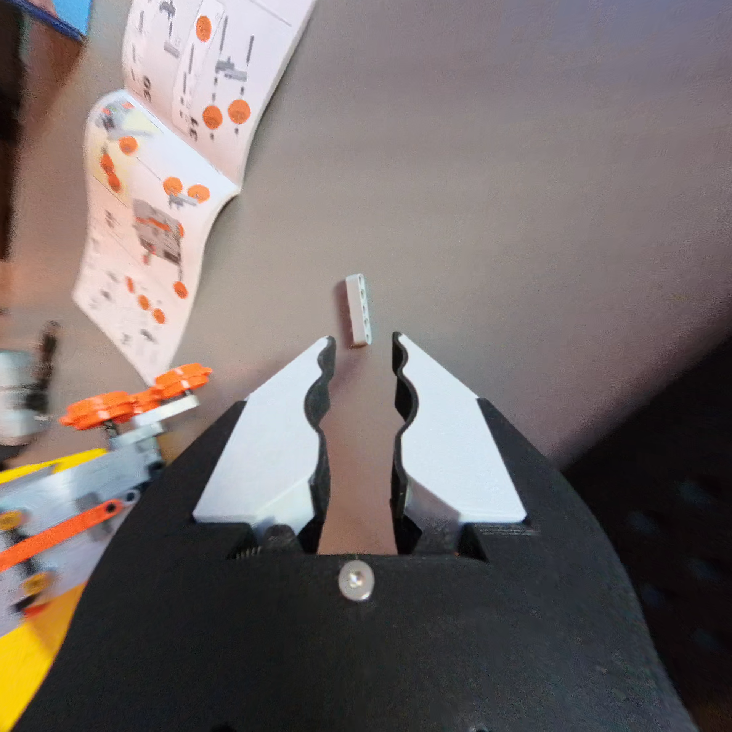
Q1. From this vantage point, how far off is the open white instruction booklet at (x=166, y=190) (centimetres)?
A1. I'd estimate 20.0 centimetres.

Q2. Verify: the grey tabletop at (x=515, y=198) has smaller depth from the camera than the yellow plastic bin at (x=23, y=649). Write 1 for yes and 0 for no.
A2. 1

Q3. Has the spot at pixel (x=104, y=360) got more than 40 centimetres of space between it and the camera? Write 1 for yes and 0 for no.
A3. 0

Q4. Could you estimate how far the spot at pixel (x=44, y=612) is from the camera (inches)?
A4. The depth is 6.7 inches.

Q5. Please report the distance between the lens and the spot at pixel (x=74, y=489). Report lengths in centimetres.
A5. About 16.1 centimetres from the camera.

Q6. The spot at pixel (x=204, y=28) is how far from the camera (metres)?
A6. It's about 0.178 metres away.

